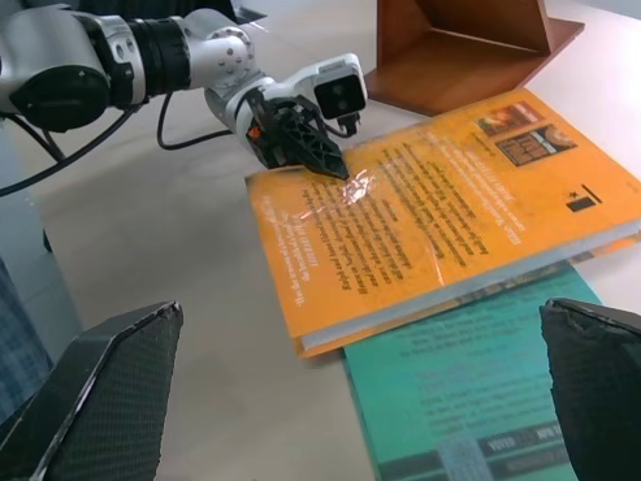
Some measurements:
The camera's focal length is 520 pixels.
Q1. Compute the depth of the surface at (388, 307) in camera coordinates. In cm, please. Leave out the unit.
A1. 31.1

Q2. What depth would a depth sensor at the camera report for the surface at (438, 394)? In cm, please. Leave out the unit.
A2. 28.6

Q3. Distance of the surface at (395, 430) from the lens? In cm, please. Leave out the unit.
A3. 27.6

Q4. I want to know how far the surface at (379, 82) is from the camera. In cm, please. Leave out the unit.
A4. 58.6

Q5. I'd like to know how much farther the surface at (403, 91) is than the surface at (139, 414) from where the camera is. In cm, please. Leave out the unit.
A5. 48.6

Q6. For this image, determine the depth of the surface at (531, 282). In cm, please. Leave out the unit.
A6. 34.3

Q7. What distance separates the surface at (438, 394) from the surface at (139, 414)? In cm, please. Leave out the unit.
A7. 23.6

